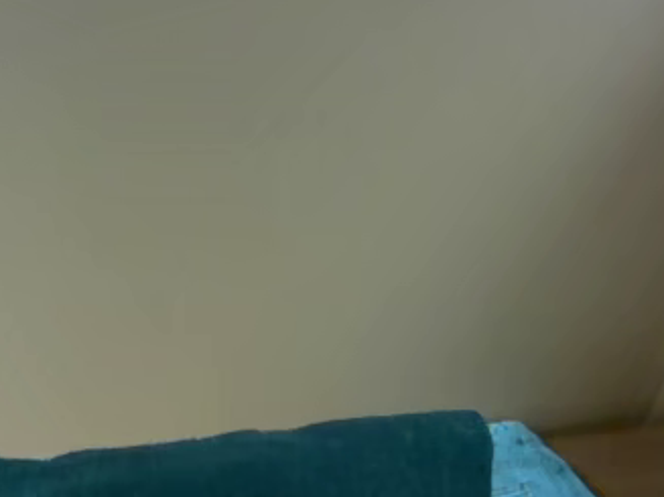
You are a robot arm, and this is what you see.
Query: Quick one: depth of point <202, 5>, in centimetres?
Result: From the viewpoint of this photo, point <202, 5> is 46.6 centimetres away.
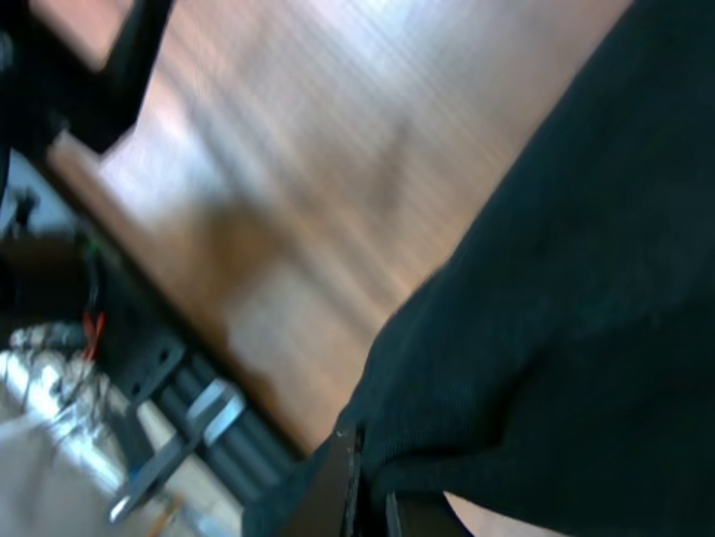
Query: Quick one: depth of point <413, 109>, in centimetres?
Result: From the viewpoint of this photo, point <413, 109> is 27.6 centimetres away.
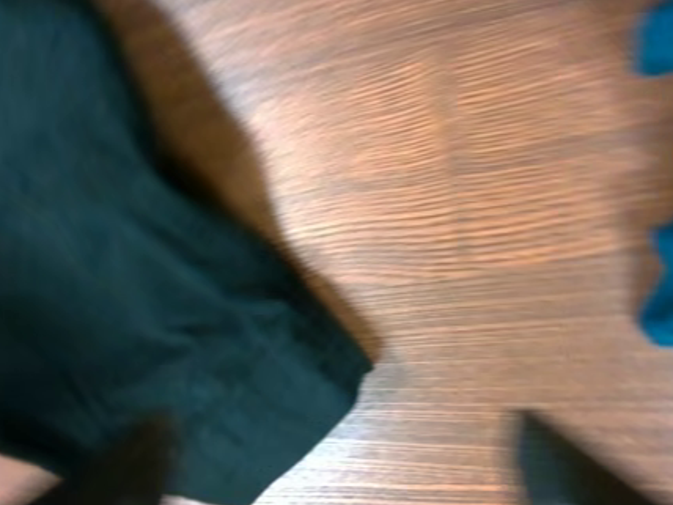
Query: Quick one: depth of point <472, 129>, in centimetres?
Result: From the viewpoint of this photo, point <472, 129> is 21.5 centimetres away.
